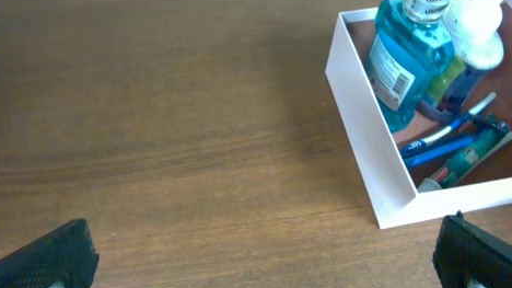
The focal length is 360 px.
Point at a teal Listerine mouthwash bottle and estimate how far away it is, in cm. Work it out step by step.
Pixel: (411, 54)
Opposite edges: (374, 37), (452, 56)
Apparent size = sqrt((452 - 374)^2 + (56 - 37)^2) = 80 px
True size ≈ 6.9 cm
Depth = focal length * true size / apparent size = 360 * 6.9 / 80 = 31.1 cm
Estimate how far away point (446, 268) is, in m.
0.09
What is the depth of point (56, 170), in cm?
35.7
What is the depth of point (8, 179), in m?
0.35
